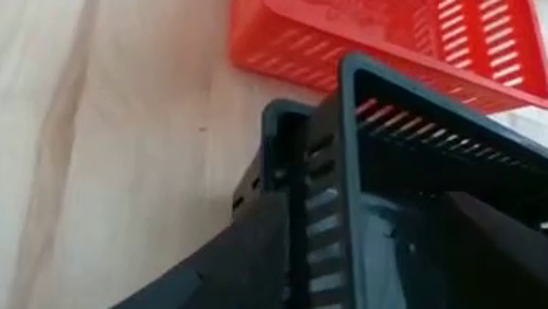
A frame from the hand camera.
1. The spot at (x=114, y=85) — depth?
19.2 cm.
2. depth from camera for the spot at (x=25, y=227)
16.5 cm.
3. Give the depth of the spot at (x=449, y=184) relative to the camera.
21.3 cm.
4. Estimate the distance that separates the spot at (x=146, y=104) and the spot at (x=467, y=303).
14.0 cm.
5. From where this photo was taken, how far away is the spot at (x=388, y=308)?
20.8 cm.
